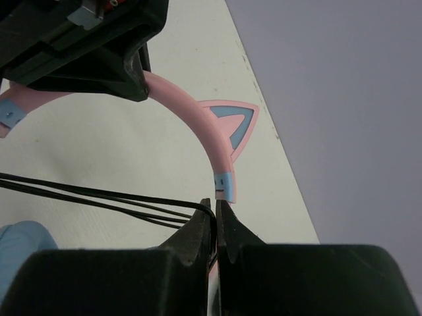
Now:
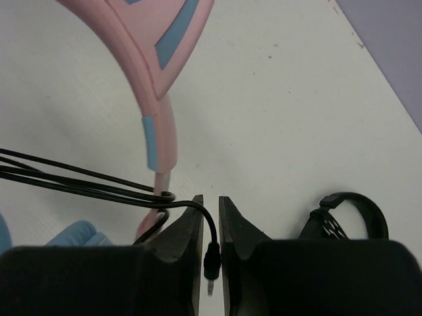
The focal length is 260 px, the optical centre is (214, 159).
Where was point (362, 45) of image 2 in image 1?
[277, 137]
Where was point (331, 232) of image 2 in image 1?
hidden
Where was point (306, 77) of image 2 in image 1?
[241, 155]
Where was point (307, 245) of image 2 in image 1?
on the gripper
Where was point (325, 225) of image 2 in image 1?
hidden
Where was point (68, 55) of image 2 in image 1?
[63, 108]
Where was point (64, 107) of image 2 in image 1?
[50, 155]
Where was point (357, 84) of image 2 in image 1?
[272, 165]
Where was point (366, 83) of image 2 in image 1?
[277, 165]
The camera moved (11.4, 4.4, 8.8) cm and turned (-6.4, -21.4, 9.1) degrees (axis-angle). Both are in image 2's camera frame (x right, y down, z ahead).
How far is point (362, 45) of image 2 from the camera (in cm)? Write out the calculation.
Match in image 1: (277, 137)
Lens distortion: small
Without the rotation = (277, 137) rotated by (6.4, 21.4, -9.1) degrees = (390, 80)
Disparity in y = 80 − 45 = 35 px
Pixels from centre = 80 − 159 = -79 px
Depth = (focal length × move down − pixels from centre × move ahead) / disparity = (260 × 4.4 − (-79) × 8.8) / 35 = (1144 − (-695.2)) / 35 = 1839.2 / 35 = 52.5 cm
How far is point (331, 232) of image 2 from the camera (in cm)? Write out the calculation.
Match in image 1: hidden, so can't triangulate
Depth ≈ 40.2 cm
